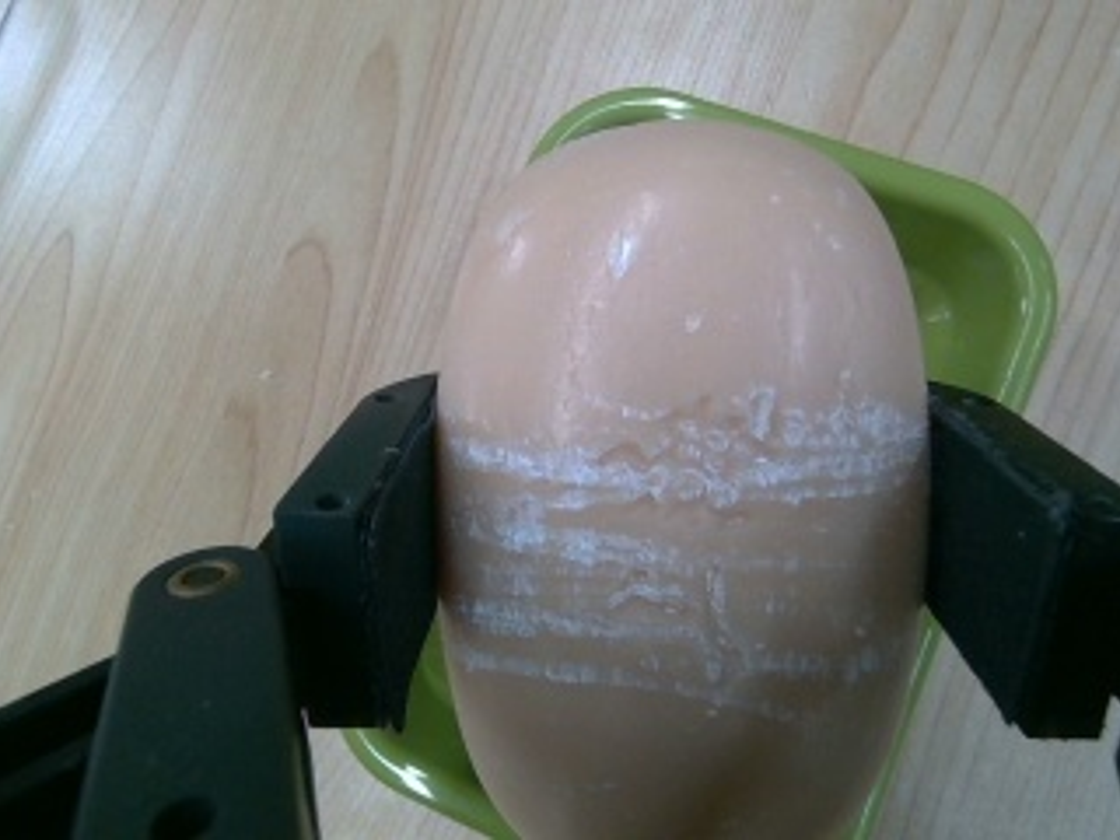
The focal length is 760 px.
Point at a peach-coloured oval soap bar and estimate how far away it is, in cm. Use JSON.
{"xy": [684, 467], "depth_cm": 7.0}
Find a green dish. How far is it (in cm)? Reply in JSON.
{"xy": [978, 264], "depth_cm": 12.4}
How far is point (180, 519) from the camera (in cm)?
17.5
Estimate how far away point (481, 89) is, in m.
0.175
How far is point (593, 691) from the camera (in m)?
0.073
